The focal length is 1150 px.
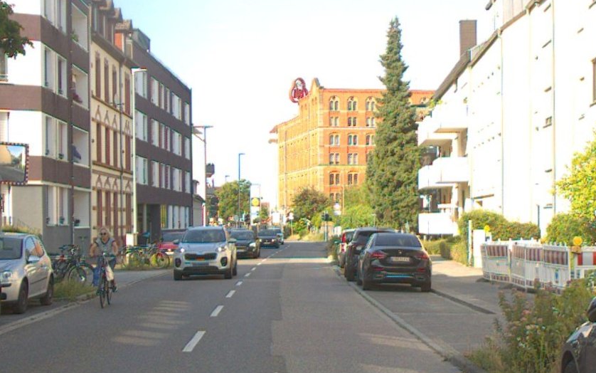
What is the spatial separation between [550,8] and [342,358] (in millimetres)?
28031

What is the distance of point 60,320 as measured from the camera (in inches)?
793

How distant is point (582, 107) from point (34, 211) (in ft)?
77.6

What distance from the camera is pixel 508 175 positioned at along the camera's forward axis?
48.1 m

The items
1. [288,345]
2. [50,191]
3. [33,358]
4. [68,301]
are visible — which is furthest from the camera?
[50,191]

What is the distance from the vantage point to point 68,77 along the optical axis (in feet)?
182

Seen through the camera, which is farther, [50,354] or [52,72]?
[52,72]

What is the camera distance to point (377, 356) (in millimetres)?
14084

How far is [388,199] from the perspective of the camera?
76.7 meters

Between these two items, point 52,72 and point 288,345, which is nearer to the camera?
point 288,345

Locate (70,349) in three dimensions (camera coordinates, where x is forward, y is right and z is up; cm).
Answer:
(1505, -298, -204)

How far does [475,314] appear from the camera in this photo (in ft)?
66.4

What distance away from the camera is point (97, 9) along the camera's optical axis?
63407mm

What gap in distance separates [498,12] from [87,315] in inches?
1365

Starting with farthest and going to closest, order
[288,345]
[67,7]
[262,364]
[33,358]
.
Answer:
[67,7], [288,345], [33,358], [262,364]

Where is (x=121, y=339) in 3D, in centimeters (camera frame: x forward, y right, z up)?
(1640, -253, -209)

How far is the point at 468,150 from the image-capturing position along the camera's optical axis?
6101 cm

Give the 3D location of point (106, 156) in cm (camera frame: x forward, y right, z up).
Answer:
(6585, -1090, 160)

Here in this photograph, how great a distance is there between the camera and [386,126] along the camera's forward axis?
78.1 metres

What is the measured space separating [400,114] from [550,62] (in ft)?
123

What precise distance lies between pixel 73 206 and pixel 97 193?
222cm

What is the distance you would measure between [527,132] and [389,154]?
98.6 ft

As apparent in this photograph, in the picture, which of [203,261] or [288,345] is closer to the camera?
[288,345]
